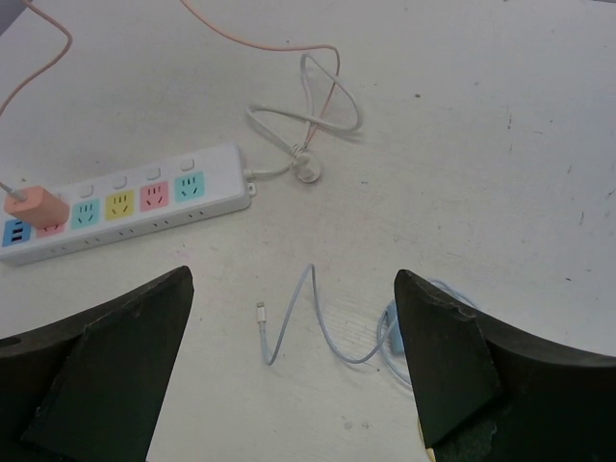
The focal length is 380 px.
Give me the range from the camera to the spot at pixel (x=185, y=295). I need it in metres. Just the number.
0.143
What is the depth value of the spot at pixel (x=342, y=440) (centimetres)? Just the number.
33.0
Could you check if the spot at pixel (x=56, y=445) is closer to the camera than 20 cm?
yes
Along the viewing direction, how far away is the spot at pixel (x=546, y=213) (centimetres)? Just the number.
38.6
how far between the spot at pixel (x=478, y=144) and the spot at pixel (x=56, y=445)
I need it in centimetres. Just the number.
45.6
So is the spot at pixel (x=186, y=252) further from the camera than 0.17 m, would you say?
yes
